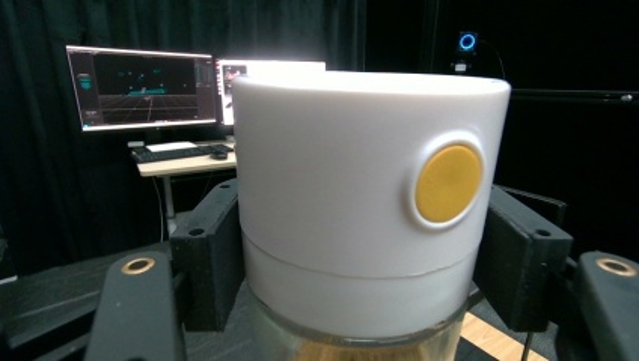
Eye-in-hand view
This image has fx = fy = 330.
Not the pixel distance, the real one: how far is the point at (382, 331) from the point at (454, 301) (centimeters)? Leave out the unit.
1.9

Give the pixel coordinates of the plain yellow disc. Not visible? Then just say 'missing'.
(448, 182)

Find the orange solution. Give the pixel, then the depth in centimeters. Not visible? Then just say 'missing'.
missing

